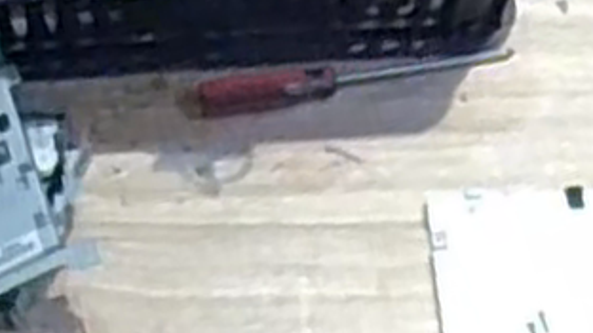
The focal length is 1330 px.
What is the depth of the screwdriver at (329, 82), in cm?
82.9
